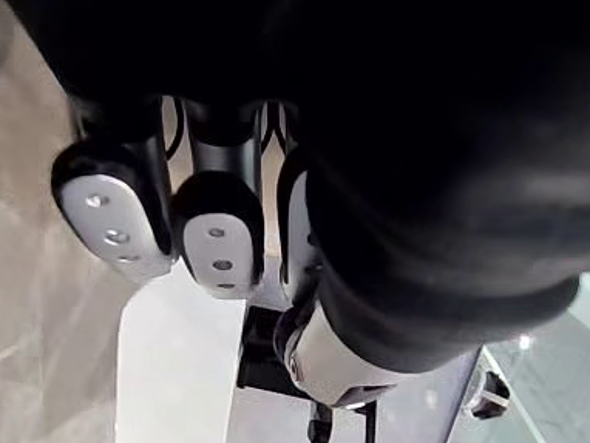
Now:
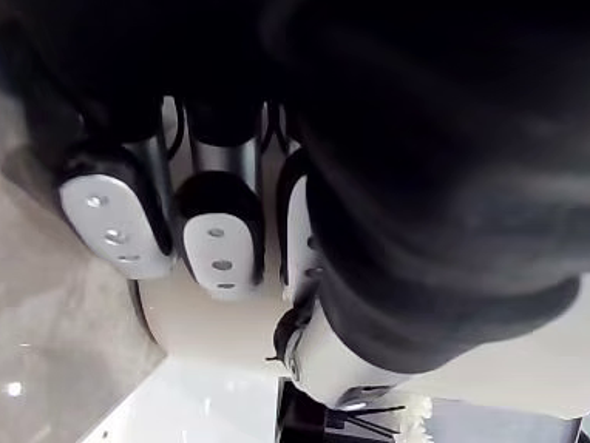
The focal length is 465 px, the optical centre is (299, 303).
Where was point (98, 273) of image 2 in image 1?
hidden
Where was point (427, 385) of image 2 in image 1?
hidden
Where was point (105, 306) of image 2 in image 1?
hidden
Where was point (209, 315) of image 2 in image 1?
hidden
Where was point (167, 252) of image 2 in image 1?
on the gripper
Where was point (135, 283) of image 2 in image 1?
hidden
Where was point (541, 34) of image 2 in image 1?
on the gripper
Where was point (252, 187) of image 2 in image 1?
on the gripper
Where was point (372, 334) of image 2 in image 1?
on the gripper
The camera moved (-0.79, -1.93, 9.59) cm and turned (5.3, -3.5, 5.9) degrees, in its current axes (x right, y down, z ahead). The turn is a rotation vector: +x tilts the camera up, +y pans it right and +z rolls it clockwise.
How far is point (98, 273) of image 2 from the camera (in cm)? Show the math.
Match in image 1: hidden, so can't triangulate
Depth by eye: about 12.5 cm
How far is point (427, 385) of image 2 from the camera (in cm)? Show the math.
Match in image 1: hidden, so can't triangulate
Depth by eye: about 16.6 cm
